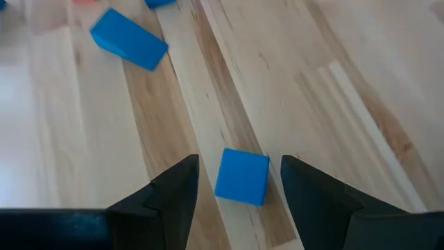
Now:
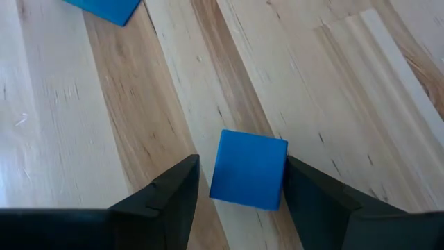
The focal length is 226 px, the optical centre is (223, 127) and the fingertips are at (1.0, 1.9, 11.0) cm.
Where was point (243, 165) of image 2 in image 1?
[238, 172]
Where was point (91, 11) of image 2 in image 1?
[128, 59]
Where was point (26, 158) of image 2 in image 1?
[74, 167]
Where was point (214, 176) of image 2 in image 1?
[217, 181]
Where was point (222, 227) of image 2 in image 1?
[222, 221]
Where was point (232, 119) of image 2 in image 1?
[232, 141]
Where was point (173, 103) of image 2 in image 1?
[187, 129]
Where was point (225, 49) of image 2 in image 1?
[228, 89]
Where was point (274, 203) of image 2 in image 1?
[259, 200]
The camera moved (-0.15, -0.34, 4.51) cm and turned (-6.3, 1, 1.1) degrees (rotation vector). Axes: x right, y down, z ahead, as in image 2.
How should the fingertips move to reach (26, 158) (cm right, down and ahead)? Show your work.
Match in image 1: (74, 167)
Lens distortion: small
Without the rotation = (74, 167) rotated by (6.3, -1, -1.1) degrees = (71, 145)
Parallax in x = 71 - 26 = 45 px
Pixels from centre = 71 - 223 = -152 px
Depth = (focal length * move right - pixels from centre * move ahead) / parallax = (226 * (-0.15) - (-152) * 4.51) / 45 = (-33.9 - (-685.52)) / 45 = 651.62 / 45 = 14.5 cm
Right of the camera ~ -12.9 cm
Down from the camera ~ 2.1 cm
From the fingertips = (right, down, depth) - fingertips = (-12.9, 2.1, 14.5) - (1.0, 1.9, 11.0) = (-13.9, 0.2, 3.5) cm
Is that point where the fingertips would close? no
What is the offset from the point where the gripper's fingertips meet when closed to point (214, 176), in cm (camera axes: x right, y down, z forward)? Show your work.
Match in image 1: (217, 181)
Lens distortion: small
Without the rotation = (217, 181) rotated by (6.3, -1, -1.1) degrees = (214, 155)
Parallax in y = 155 - 176 = -21 px
Pixels from centre = 155 - 127 = 28 px
Depth = (focal length * move down - pixels from centre * move ahead) / parallax = (226 * (-0.34) - 28 * 4.51) / (-21) = (-76.84 - 126.28) / (-21) = -203.12 / (-21) = 9.7 cm
Right of the camera = (x - centre x) * depth / focal length = (214 - 223) * 9.7 / 226 = -0.4 cm
Down from the camera = (y - centre y) * depth / focal length = (176 - 127) * 9.7 / 226 = 2.1 cm
From the fingertips = (right, down, depth) - fingertips = (-0.4, 2.1, 9.7) - (1.0, 1.9, 11.0) = (-1.4, 0.2, -1.3) cm
Is that point where the fingertips would close? yes
